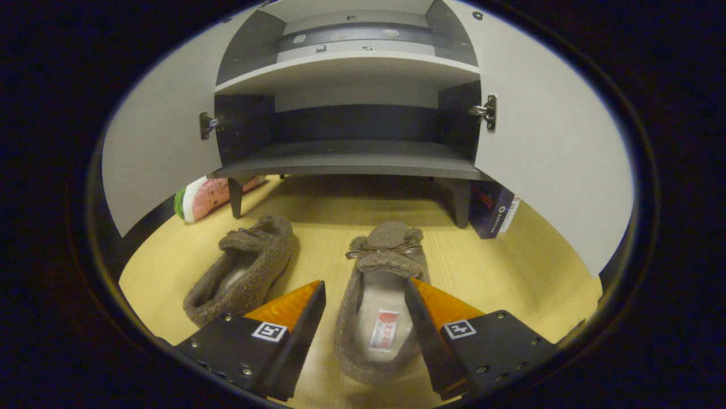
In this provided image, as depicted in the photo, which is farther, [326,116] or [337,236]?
[326,116]

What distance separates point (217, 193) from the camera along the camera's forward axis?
0.322 m

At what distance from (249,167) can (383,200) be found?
26.7 centimetres

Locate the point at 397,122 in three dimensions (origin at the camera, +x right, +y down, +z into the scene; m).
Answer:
(0.090, -0.264, 0.436)

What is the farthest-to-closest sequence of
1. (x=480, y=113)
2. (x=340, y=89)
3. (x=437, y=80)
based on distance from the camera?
1. (x=340, y=89)
2. (x=437, y=80)
3. (x=480, y=113)

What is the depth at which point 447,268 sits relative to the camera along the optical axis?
0.695 feet

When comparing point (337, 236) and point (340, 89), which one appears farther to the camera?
point (340, 89)

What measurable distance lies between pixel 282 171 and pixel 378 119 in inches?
13.01

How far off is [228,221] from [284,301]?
314 mm

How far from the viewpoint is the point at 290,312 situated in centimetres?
8.9

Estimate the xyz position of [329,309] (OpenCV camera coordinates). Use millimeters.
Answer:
(-37, 123, 167)

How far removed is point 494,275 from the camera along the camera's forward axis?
18.8cm

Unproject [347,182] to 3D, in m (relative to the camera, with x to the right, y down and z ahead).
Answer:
(-0.042, -0.077, 0.461)

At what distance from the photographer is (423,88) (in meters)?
0.372

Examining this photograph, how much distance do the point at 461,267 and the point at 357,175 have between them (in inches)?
14.96

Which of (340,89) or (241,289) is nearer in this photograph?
(241,289)

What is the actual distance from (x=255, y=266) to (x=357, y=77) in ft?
1.390

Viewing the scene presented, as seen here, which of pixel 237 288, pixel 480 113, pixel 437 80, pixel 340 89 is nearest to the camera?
pixel 237 288

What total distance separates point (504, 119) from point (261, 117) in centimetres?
52.2

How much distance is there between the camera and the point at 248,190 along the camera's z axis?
428 mm

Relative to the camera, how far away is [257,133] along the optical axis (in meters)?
0.376

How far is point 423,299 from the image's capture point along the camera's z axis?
0.349 ft

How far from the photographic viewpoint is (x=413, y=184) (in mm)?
450
